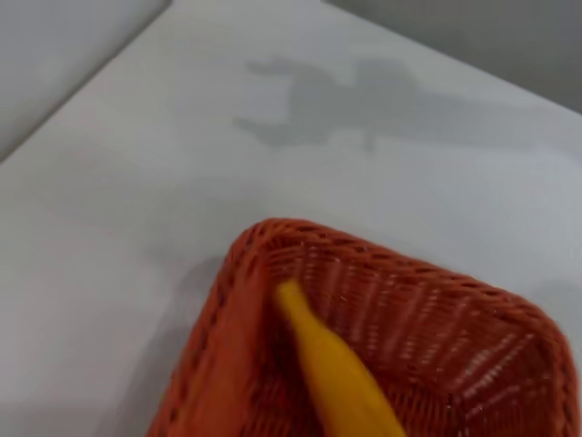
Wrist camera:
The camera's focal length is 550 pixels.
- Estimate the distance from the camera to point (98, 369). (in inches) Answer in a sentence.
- The distance from the camera to point (98, 369) is 14.7 inches.
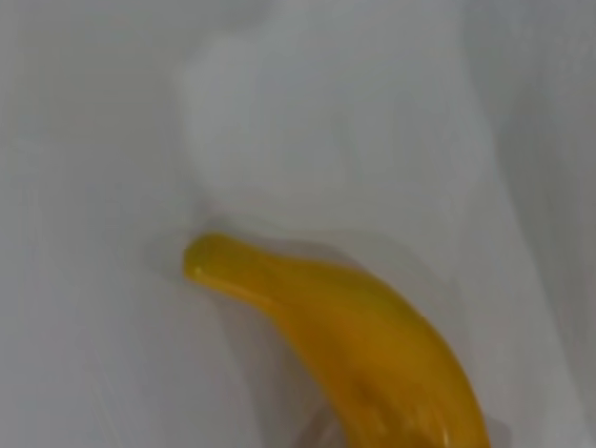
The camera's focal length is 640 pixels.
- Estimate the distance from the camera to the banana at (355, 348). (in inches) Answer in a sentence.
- The distance from the camera to the banana at (355, 348) is 7.0 inches.
